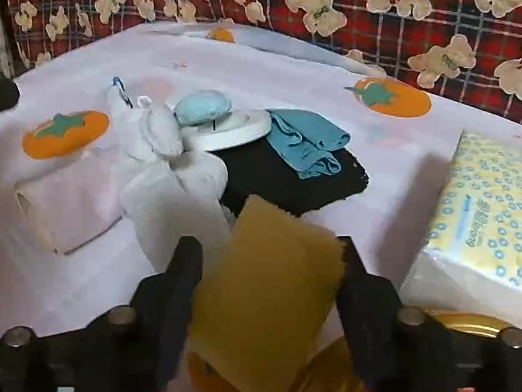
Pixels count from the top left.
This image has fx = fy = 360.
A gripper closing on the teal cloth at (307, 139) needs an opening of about 5.0 centimetres.
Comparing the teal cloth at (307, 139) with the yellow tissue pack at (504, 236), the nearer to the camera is the yellow tissue pack.
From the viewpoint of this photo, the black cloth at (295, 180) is 21.9 centimetres away.
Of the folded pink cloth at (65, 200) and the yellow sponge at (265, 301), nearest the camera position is the yellow sponge.
